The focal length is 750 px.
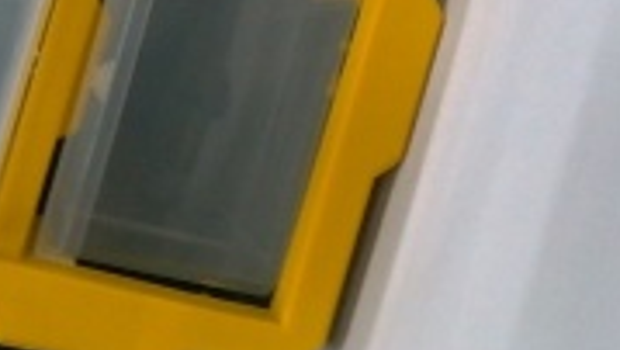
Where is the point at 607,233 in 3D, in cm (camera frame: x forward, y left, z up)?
(15.6, -6.0, -1.2)

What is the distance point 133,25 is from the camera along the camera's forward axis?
0.220m

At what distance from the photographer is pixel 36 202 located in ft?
0.733

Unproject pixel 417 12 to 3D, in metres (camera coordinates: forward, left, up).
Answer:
(0.245, -0.035, 0.054)

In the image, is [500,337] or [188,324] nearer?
[500,337]

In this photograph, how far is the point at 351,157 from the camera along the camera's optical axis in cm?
24.5

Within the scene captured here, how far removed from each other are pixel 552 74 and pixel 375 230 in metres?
0.090

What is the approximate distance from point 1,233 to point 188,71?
7.5 cm

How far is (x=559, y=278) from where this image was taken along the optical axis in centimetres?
16.6

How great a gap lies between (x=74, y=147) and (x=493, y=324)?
0.421 ft

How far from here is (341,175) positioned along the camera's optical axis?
0.803 ft

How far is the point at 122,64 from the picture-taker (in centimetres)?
22.1

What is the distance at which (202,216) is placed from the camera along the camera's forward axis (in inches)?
9.55

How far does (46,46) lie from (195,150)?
5.6cm

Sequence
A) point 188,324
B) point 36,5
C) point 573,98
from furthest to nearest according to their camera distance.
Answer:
1. point 188,324
2. point 36,5
3. point 573,98

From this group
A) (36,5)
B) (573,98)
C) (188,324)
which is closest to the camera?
(573,98)

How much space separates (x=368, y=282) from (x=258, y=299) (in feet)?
0.121

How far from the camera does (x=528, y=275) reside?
0.176 meters

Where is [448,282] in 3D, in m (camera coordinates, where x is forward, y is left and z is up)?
(0.208, -0.037, -0.028)

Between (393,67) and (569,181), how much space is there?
8.7 cm

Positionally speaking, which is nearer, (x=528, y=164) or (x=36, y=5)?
(x=528, y=164)

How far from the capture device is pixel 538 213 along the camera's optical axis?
0.178 metres
